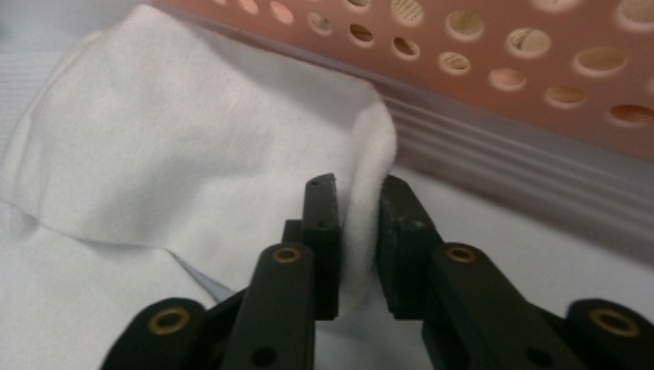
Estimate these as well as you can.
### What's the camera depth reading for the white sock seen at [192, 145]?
0.109 m

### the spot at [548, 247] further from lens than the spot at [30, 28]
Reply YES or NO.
NO

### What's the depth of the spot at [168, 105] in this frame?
0.119 m

